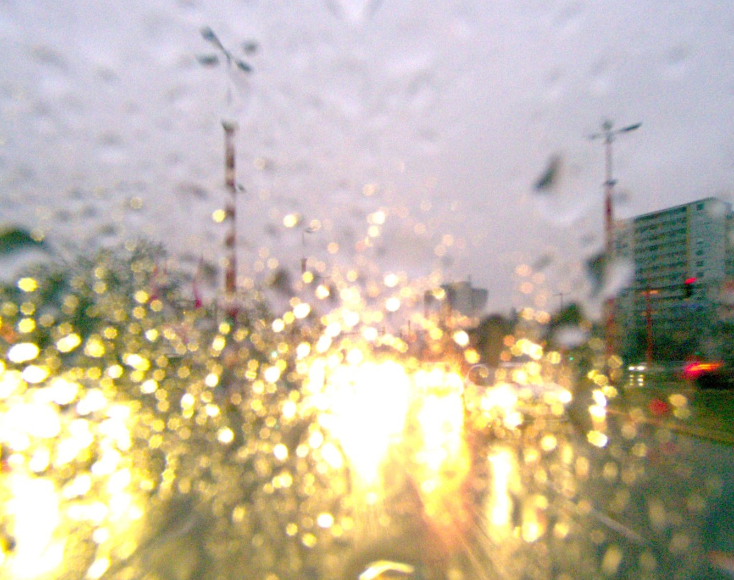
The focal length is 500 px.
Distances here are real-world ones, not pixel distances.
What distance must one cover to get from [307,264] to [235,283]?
23.6 m

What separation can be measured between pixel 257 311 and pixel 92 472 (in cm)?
6637

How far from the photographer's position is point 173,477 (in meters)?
7.25

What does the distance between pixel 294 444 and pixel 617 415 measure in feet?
27.8

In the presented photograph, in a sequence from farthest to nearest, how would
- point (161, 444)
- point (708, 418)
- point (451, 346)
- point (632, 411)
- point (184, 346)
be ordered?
point (451, 346), point (184, 346), point (632, 411), point (708, 418), point (161, 444)

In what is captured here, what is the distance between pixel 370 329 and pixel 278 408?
1762 inches

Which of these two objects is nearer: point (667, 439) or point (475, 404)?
point (667, 439)

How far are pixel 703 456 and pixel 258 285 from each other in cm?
7036

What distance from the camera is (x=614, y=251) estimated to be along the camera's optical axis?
25.0 m

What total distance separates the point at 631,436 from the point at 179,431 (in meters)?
10.4

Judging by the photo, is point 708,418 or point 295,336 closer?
point 708,418

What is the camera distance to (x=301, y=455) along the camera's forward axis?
29.4 feet

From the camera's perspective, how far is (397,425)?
12.8 m

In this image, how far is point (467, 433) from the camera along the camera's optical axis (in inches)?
453

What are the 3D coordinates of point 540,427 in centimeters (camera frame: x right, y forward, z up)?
(397, 1120, -316)

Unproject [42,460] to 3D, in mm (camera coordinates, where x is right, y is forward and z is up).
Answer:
(-5998, 8677, -3125)

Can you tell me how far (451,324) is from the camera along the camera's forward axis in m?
70.6

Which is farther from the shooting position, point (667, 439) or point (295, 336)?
point (295, 336)

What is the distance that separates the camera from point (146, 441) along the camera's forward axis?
1074 cm

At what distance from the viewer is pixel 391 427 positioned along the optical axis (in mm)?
12652

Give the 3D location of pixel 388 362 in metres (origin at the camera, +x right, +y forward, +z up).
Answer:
(2.12, 50.09, -7.46)

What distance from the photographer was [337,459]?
8.47 metres

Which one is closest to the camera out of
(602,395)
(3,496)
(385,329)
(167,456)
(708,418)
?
(3,496)
